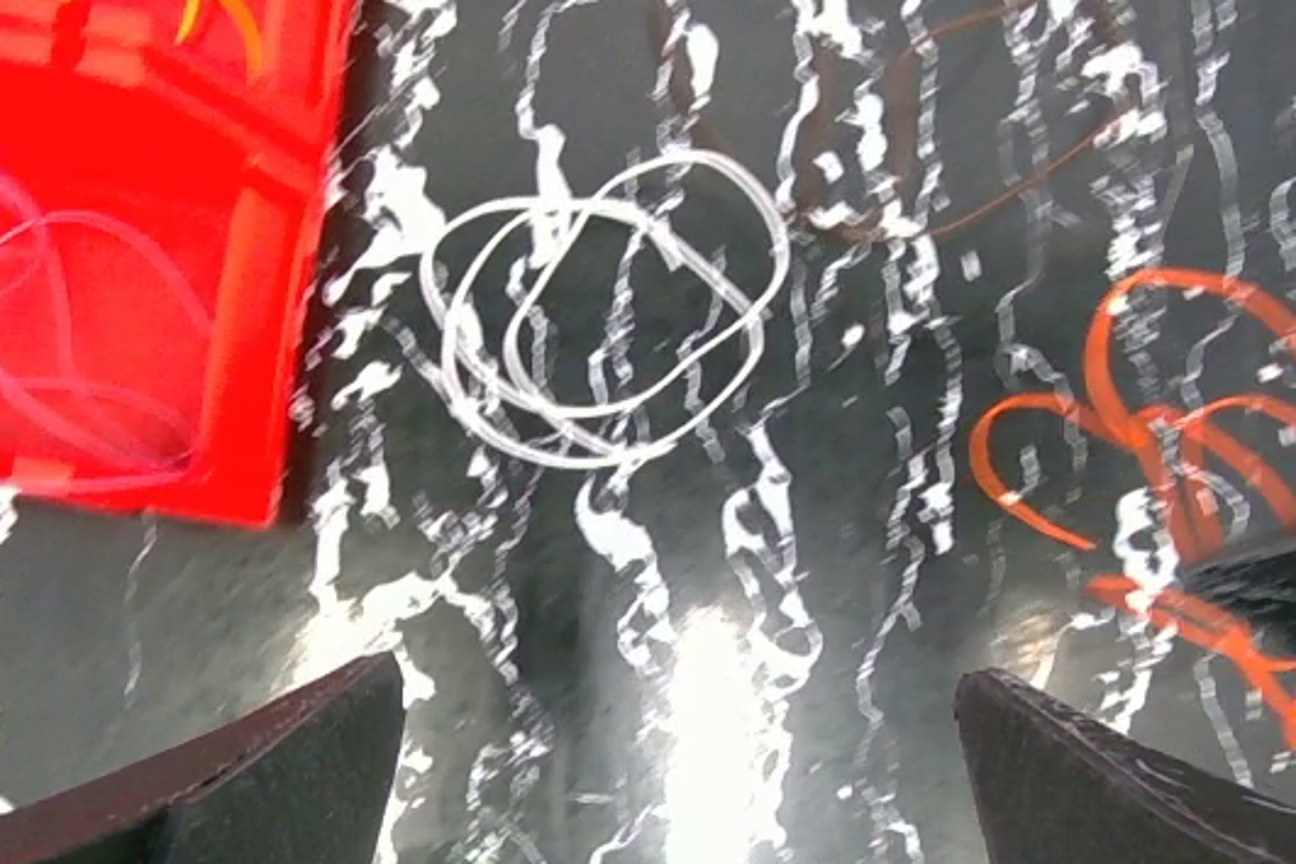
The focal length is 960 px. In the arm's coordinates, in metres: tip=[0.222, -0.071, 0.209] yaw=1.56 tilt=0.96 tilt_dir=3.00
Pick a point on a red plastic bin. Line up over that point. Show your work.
Red plastic bin: at (123, 125)
Going straight down, the gripper lands at: (585, 658)
Offset right in the picture ≈ -0.143 m
Offset up in the picture ≈ 0.154 m
Picture right, in the arm's axes = (cos(yaw), sin(yaw)) = (cos(1.56), sin(1.56)) = (0.011, 1.000)
Picture up, in the arm's axes = (-sin(yaw), cos(yaw)) = (-1.000, 0.011)
Move = offset right × picture right + offset up × picture up = -0.143 × (0.011, 1.000) + 0.154 × (-1.000, 0.011) = (-0.156, -0.141) m
Goal = tip + move = (0.222, -0.071) + (-0.156, -0.141) = (0.066, -0.212) m
Length of the move = √((-0.156)² + (-0.141)²) = 0.210 m
Lined up already (within 0.02 m)? 0.210 ≥ 0.02, so no
